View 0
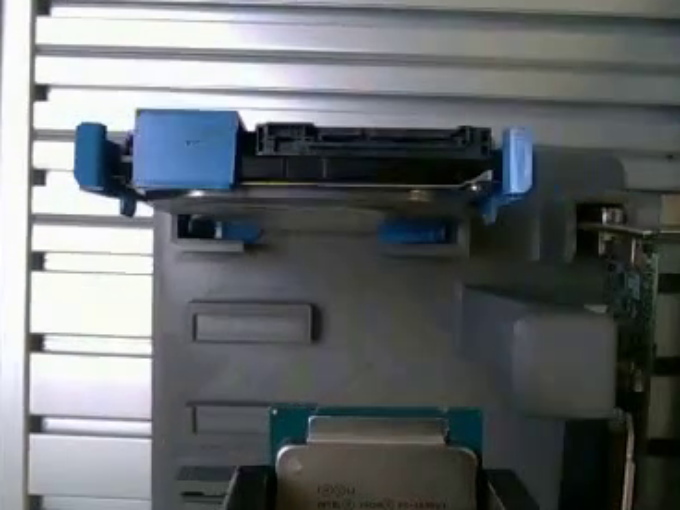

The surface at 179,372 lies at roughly thirty-three centimetres from the camera.
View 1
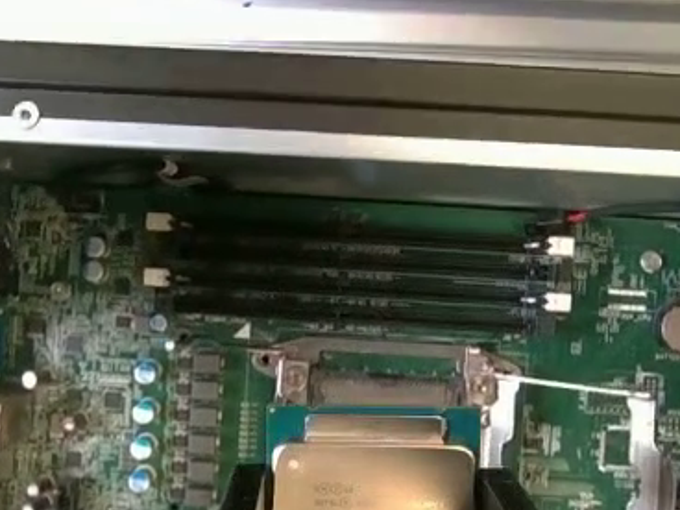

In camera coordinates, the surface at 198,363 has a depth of twenty-eight centimetres.
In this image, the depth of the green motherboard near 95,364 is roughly twenty-nine centimetres.
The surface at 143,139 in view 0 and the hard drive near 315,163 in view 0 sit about four centimetres from each other.
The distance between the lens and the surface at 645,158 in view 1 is fourteen centimetres.
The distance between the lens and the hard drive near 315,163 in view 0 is eighteen centimetres.
